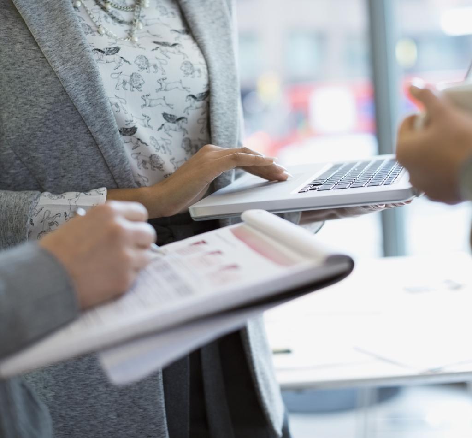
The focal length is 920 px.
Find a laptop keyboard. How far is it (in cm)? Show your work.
Pixel: (356, 176)
Edges: (298, 192), (402, 167)
Span in the image = sqrt((402 - 298)^2 + (192 - 167)^2) = 107 px
Real span: about 11.5 cm
Distance from the camera = focal length * real span / span in the image = 920 * 11.5 / 107 = 98.9 cm
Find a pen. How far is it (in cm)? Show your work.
Pixel: (152, 247)
Edges: (75, 210), (164, 253)
Span in the image = sqrt((164 - 75)^2 + (253 - 210)^2) = 99 px
Real span: about 8.4 cm
Distance from the camera = focal length * real span / span in the image = 920 * 8.4 / 99 = 78.1 cm
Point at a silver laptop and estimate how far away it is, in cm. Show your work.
Pixel: (311, 188)
Edges: (191, 207), (408, 175)
Span in the image = sqrt((408 - 191)^2 + (207 - 175)^2) = 219 px
Real span: about 22.2 cm
Distance from the camera = focal length * real span / span in the image = 920 * 22.2 / 219 = 93.3 cm
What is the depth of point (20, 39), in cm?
95.6
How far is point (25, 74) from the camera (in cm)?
95.3
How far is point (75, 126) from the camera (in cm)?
96.9
